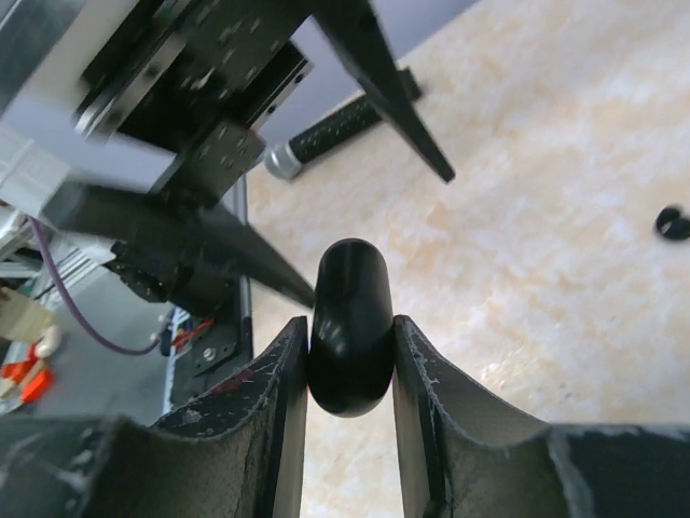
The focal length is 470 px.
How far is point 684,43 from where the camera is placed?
1.295ft

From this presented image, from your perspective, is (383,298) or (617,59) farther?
(617,59)

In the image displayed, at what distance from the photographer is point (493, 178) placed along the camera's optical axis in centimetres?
44.1

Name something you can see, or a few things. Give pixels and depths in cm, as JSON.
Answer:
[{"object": "glossy black charging case", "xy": [352, 314], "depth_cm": 12.7}]

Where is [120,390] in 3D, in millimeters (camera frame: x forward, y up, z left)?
(612, -170, 290)

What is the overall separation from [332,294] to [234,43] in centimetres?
9.5

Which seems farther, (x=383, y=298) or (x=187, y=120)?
(x=187, y=120)

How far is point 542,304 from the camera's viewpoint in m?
0.344

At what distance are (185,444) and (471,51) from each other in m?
0.629

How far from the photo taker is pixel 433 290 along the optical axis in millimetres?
410

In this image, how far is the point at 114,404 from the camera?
60.0 centimetres

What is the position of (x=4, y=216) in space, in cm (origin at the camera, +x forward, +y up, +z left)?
(128.2, 11.4, 91.0)

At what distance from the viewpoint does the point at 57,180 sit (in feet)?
1.420

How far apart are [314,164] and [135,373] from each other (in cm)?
36.3

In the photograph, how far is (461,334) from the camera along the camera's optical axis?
0.370 metres

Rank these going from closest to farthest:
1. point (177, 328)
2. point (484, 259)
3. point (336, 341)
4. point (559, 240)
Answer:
1. point (336, 341)
2. point (559, 240)
3. point (484, 259)
4. point (177, 328)

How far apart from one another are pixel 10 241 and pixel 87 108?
1369 mm

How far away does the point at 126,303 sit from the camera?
736mm
